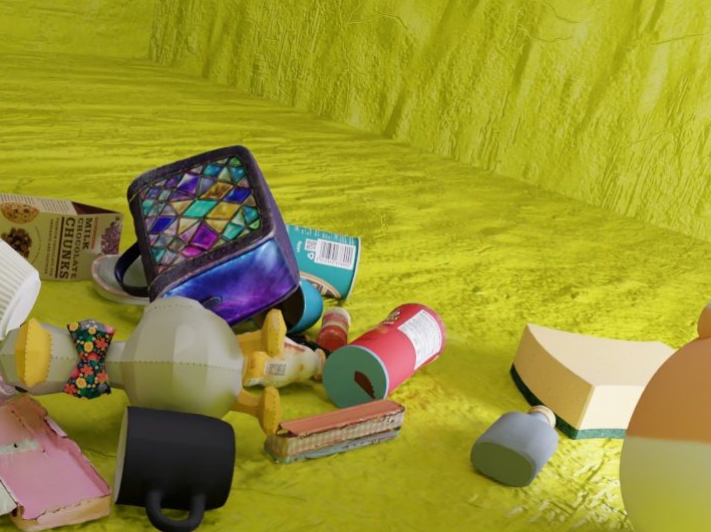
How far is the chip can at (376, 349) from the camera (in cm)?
114.3
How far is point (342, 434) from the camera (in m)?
0.955
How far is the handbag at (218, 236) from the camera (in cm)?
115.9
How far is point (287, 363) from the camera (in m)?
1.047
